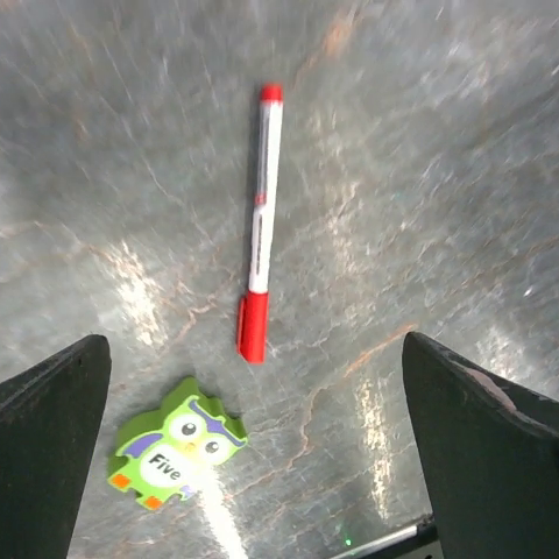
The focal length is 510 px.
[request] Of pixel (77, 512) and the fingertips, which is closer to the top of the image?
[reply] The fingertips.
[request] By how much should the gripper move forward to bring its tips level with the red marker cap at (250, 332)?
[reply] Approx. 6.9 centimetres.
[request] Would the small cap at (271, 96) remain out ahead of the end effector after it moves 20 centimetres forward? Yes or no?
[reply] No.
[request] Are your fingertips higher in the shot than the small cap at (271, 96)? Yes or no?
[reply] No.
